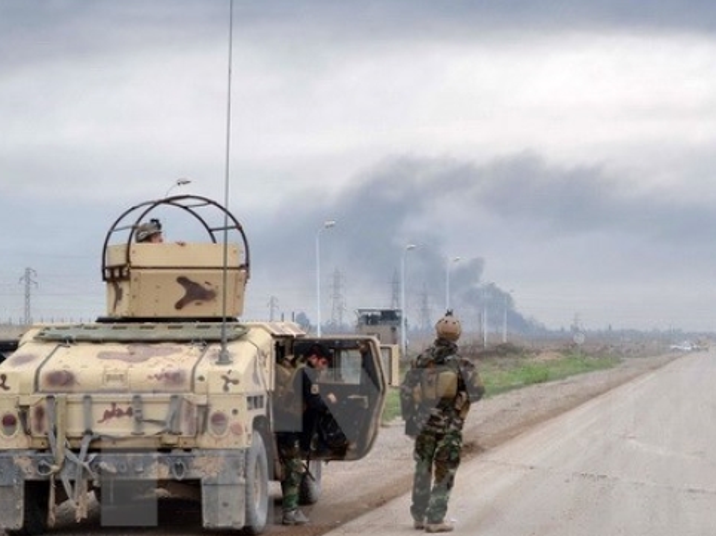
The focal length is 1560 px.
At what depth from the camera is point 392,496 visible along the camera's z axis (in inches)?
701

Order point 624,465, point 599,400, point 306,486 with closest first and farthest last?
point 306,486
point 624,465
point 599,400

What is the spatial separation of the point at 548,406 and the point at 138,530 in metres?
26.2

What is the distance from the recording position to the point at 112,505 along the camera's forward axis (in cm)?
1527

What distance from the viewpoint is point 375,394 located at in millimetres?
16022

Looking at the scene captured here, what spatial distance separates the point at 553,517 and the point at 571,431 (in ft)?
46.0

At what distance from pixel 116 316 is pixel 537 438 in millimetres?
12730

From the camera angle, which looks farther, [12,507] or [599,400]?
[599,400]

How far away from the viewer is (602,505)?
644 inches

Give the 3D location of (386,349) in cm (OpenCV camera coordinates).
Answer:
(31, 87, 1668)

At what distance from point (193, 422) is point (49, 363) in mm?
1465

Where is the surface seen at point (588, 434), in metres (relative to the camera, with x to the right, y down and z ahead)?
(4.19, 3.02, 28.24)

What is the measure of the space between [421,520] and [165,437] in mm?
2574

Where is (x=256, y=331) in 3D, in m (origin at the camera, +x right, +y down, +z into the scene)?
(-0.98, 0.62, 15.11)

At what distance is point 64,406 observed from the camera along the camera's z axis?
45.3 ft

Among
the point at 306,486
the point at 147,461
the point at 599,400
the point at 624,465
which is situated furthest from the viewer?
the point at 599,400

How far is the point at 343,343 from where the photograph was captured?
15896 millimetres

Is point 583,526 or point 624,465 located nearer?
point 583,526

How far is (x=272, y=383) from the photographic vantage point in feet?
50.4

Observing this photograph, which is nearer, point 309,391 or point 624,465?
point 309,391

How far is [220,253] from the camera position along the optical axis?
1606cm

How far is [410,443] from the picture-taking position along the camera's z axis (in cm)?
2643

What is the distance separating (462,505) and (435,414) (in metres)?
2.17
